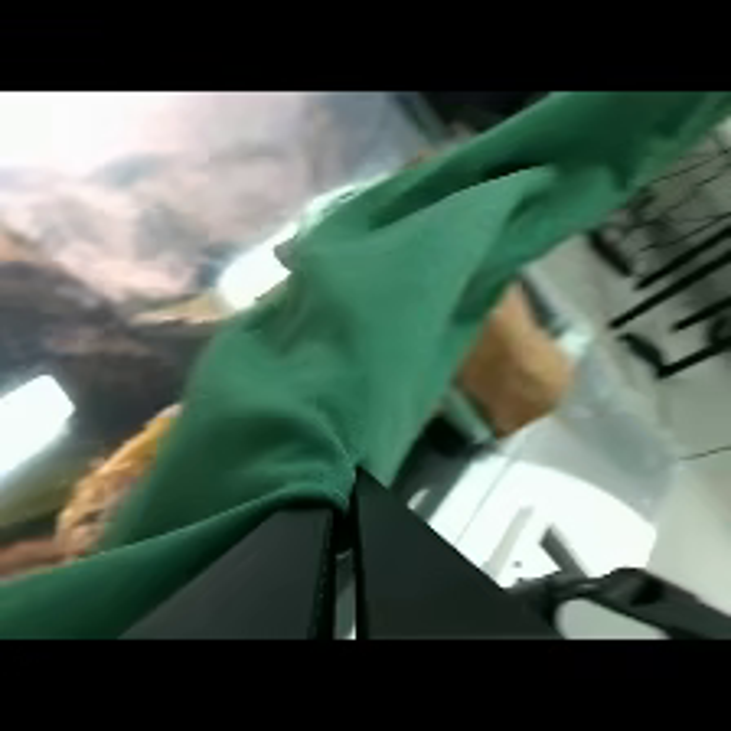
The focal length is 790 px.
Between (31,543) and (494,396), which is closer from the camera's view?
(31,543)

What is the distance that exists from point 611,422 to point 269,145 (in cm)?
60.8

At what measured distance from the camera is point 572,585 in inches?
28.74

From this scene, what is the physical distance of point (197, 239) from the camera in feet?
2.67

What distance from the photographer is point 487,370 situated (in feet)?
2.87

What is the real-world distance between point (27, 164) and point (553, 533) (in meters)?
0.69

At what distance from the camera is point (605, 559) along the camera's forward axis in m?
0.97

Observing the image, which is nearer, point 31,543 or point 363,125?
point 31,543

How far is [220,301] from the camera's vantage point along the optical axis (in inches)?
30.72

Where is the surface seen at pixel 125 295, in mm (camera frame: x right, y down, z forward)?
(-198, -76, 721)

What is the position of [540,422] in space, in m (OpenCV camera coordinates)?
(0.256, 0.058, 1.009)

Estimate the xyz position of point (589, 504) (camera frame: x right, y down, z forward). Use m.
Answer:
(0.317, 0.161, 1.000)

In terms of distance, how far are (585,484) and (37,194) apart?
732 mm

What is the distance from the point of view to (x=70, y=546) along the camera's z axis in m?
0.59

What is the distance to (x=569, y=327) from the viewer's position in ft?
3.70

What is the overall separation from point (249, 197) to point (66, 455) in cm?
39.4

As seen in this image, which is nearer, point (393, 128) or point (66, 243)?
point (66, 243)

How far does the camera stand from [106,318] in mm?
698

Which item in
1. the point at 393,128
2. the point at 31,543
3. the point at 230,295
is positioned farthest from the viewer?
the point at 393,128

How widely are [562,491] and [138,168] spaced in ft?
2.06

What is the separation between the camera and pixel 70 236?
73.0 cm

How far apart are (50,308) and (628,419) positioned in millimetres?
828

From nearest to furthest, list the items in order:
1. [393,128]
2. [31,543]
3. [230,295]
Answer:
[31,543]
[230,295]
[393,128]
